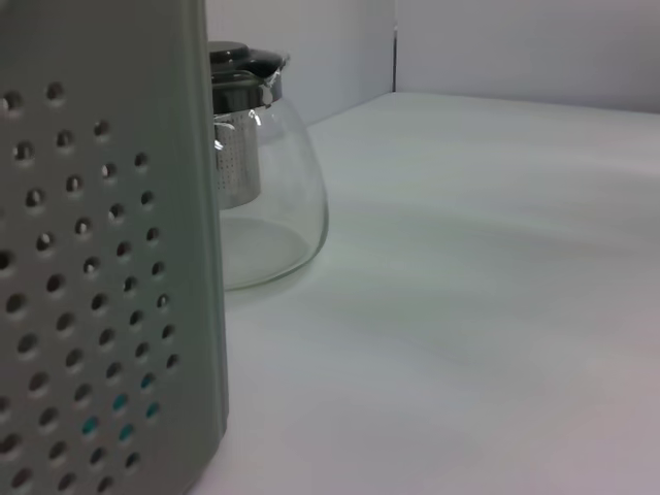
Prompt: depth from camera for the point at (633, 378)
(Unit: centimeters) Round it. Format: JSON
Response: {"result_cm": 27}

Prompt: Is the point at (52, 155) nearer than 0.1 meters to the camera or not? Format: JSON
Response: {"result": false}

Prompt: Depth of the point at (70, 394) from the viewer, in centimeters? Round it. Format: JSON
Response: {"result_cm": 15}

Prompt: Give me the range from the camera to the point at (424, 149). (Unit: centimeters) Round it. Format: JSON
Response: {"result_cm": 59}

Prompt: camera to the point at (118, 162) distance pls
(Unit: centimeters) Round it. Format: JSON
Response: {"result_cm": 15}

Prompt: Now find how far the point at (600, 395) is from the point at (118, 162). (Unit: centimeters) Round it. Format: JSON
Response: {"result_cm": 21}

